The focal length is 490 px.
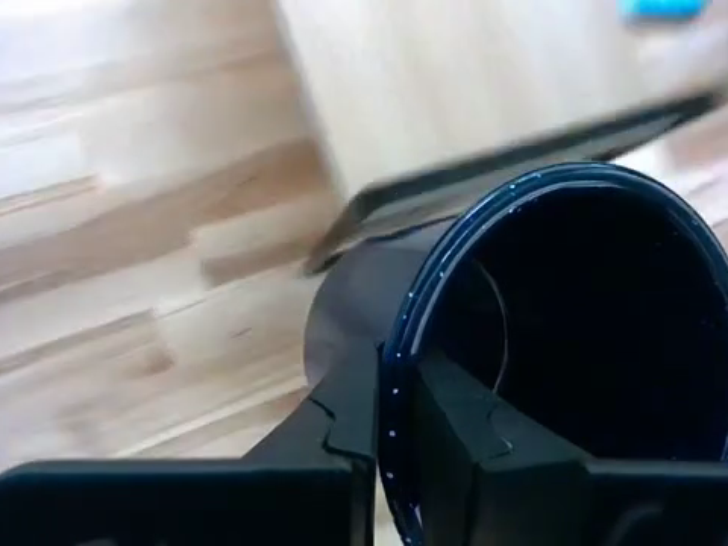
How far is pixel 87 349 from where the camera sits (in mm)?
325

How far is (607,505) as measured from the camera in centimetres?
3.5

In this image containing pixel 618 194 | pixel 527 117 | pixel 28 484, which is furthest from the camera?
pixel 527 117

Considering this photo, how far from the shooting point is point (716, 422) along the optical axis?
0.397ft

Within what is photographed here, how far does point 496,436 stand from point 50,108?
381 mm

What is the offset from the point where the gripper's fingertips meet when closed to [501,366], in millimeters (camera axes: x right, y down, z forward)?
(41, 13, 64)

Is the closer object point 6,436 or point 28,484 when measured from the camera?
point 28,484

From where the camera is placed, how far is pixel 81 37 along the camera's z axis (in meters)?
0.342

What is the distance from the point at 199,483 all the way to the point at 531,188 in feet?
0.280

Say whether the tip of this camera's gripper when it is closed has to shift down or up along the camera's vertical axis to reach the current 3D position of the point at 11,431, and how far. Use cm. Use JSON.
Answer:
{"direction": "down", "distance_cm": 8.3}

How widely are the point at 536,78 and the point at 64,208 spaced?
12.28 inches

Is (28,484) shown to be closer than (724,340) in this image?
Yes

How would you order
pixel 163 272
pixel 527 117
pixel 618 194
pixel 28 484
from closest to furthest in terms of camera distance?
pixel 28 484
pixel 618 194
pixel 527 117
pixel 163 272

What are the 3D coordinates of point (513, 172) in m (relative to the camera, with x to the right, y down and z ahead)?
(0.081, -0.055, 0.268)

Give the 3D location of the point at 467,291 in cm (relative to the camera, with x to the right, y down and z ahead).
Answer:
(3.6, 0.7, 17.2)

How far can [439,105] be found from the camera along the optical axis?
0.254 m

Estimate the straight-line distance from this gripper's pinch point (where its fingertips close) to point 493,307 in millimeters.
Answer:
75

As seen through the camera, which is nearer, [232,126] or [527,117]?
[527,117]

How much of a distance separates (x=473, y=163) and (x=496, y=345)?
117 mm

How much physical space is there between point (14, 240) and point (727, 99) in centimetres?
66.7

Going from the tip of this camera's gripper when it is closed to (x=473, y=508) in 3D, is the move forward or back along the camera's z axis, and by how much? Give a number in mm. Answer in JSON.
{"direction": "back", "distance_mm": 52}

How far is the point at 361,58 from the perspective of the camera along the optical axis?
24.5 centimetres

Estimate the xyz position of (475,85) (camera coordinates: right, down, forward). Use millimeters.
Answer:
(59, -99, 262)

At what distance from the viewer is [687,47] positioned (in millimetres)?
512

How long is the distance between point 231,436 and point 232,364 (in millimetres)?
50

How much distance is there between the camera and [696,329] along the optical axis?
12.6 centimetres

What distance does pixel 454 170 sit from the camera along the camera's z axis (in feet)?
0.830
